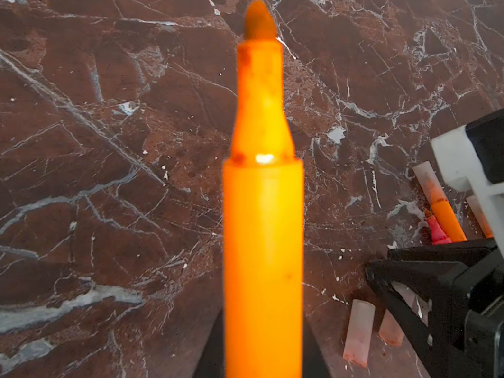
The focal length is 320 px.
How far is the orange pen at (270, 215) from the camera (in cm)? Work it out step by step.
Actual span ≈ 1.4 cm
Endpoints: (223, 215), (303, 215)
Span in pixels = 303 − 223 = 80 px
Distance = focal length × actual span / span in pixels = 320 × 1.4 / 80 = 5.6 cm
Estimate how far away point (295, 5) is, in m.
0.333
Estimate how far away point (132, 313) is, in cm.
18.1
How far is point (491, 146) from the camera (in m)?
0.152
